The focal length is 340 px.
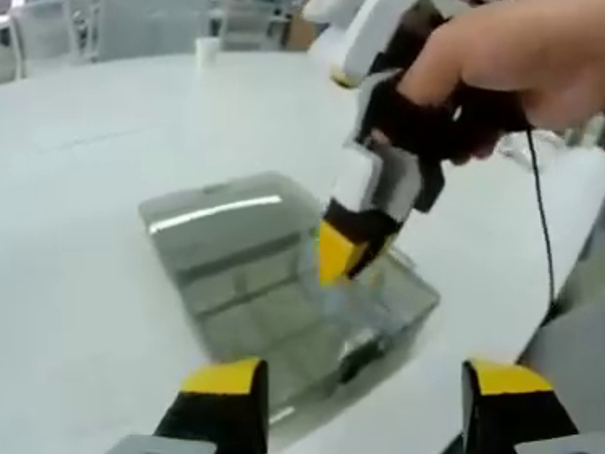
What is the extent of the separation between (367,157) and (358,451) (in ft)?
0.590

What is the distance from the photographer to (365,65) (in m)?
0.162

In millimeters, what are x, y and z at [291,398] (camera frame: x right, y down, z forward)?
(-11, 110, 203)

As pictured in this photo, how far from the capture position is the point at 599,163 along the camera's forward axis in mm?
922

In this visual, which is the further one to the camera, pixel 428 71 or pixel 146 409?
pixel 146 409

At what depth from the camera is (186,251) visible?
0.268 metres

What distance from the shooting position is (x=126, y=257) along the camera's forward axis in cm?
29.1

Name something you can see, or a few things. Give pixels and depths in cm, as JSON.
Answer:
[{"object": "box", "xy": [289, 291], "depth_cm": 29.0}]

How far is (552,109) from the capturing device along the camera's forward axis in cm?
12.2

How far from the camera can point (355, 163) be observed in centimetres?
16.9

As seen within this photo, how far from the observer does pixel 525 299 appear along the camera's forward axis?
312 mm

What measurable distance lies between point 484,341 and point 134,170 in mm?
442

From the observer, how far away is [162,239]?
0.274 metres

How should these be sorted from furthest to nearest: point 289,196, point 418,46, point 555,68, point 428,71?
point 289,196 → point 418,46 → point 428,71 → point 555,68

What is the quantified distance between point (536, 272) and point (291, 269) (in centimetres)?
30.4

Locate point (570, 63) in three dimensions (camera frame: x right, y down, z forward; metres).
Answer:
(0.108, -0.068, 0.097)

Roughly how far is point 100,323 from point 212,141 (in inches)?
13.09

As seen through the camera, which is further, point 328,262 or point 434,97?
point 328,262
